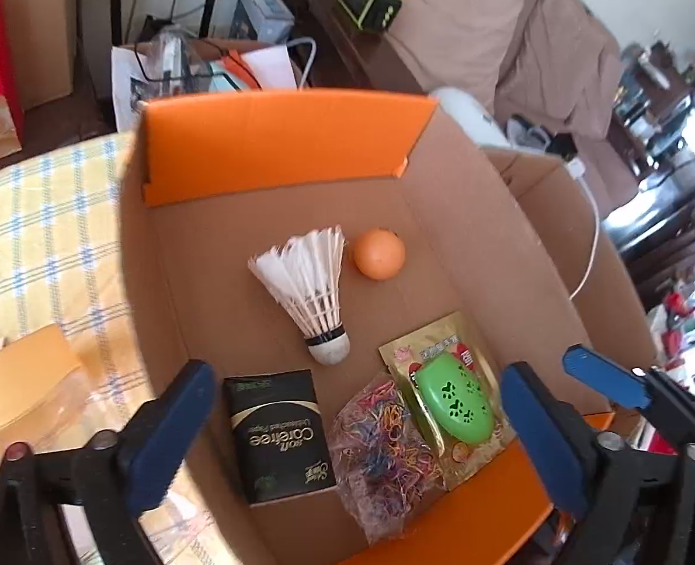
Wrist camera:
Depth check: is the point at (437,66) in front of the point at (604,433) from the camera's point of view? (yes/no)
No
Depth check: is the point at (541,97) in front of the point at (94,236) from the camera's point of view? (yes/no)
No
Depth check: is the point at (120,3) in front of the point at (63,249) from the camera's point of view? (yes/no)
No
